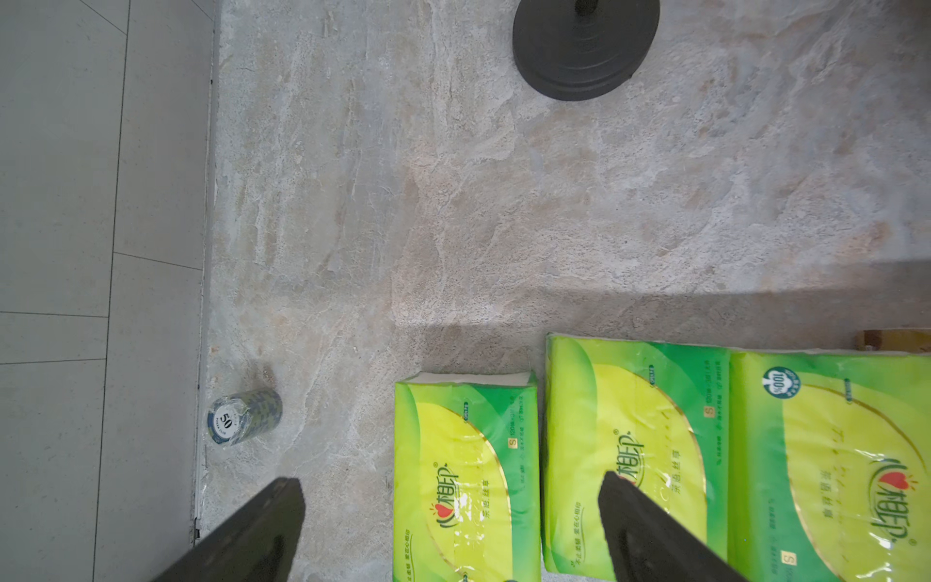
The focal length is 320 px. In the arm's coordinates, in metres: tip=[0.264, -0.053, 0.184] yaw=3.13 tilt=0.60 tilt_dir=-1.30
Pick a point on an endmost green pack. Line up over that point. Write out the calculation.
Endmost green pack: at (467, 449)
Going straight down, the gripper lands at: (486, 411)
Gap right in the image ≈ -0.012 m
Gap up in the image ≈ -0.021 m
Image right, in the arm's axes = (cos(yaw), sin(yaw)) = (cos(3.13), sin(3.13)) = (-1.000, 0.012)
Image up, in the arm's axes = (-sin(yaw), cos(yaw)) = (-0.012, -1.000)
Move = gap right × image right + gap up × image up = -0.012 × (-1.000, 0.012) + (-0.021) × (-0.012, -1.000) = (0.012, 0.021) m
Goal = tip + move = (0.264, -0.053) + (0.012, 0.021) = (0.276, -0.032) m
Length of the move = √(0.012² + 0.021²) = 0.024 m
Lined up before the move (within 0.02 m)? 0.024 ≥ 0.02, so no
